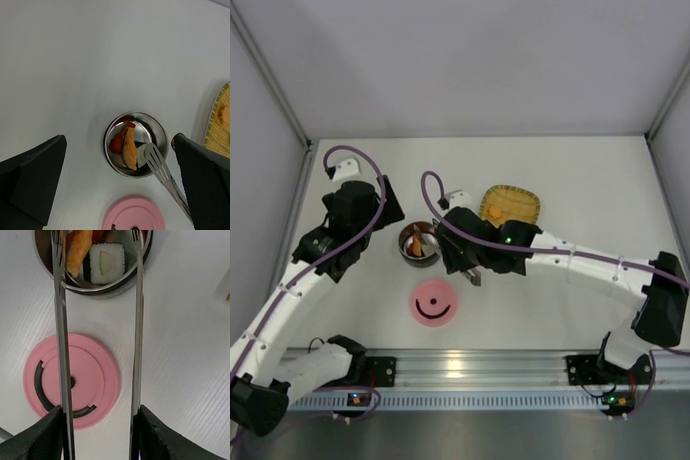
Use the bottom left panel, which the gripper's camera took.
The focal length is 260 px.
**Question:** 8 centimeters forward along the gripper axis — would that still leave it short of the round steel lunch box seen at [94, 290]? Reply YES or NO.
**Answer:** YES

